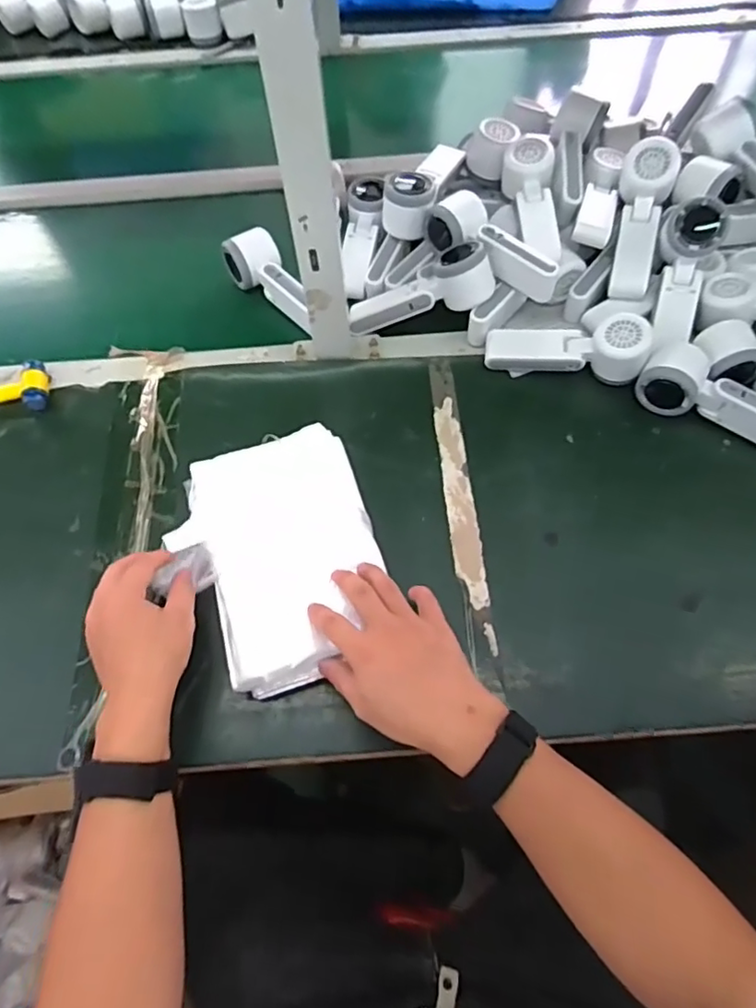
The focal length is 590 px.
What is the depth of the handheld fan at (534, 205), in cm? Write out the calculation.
Endpoints: (533, 134), (542, 254)
Actual span ≈ 13.7 cm
Span in pixels = √((542 - 533)² + (254 - 134)²) = 120 px
Distance from the camera = focal length × actual span / span in pixels = 590 × 13.7 / 120 = 67.4 cm
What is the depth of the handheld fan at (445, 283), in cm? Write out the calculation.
Endpoints: (352, 332), (487, 255)
Actual span ≈ 17.2 cm
Span in pixels = √((487 - 352)² + (332 - 255)²) = 155 px
Distance from the camera = focal length × actual span / span in pixels = 590 × 17.2 / 155 = 65.5 cm
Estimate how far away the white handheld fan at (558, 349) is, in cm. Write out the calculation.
Endpoints: (485, 349), (653, 349)
Actual span ≈ 17.9 cm
Span in pixels = 653 - 485 = 168 px
Distance from the camera = focal length × actual span / span in pixels = 590 × 17.9 / 168 = 62.9 cm
